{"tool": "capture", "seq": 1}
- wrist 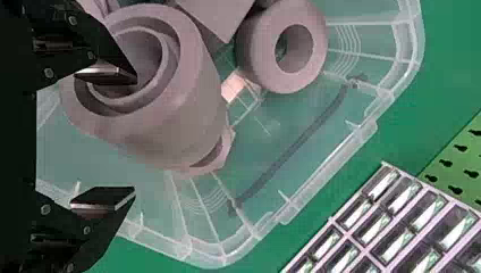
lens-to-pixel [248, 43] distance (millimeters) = 244
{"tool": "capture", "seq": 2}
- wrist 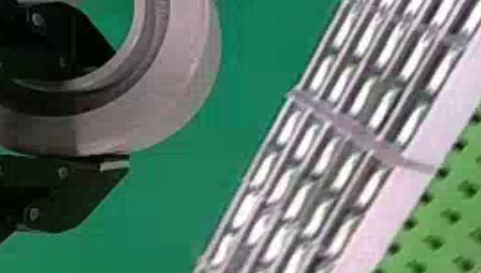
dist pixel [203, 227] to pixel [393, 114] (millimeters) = 364
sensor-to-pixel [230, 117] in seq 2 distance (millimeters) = 582
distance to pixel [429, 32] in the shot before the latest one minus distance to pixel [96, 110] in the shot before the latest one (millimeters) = 267
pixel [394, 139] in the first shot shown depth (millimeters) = 498
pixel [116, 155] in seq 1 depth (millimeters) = 209
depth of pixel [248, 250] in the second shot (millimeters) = 634
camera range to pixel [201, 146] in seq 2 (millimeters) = 577
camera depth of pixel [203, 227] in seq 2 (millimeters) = 670
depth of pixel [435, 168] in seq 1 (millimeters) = 579
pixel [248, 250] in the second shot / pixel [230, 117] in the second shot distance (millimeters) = 219
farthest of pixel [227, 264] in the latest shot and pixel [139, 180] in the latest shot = pixel [227, 264] in the latest shot
